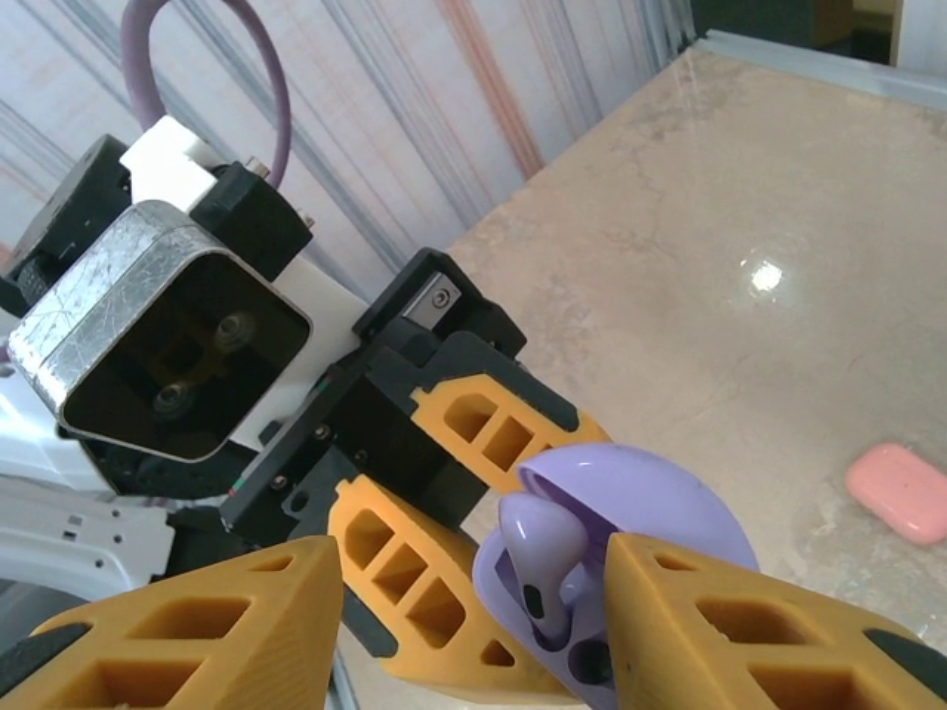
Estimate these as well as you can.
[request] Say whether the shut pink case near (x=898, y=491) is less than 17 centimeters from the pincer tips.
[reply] No
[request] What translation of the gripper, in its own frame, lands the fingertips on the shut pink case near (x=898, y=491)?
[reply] 26.1 centimeters to the right, 16.5 centimeters down, 21.3 centimeters forward
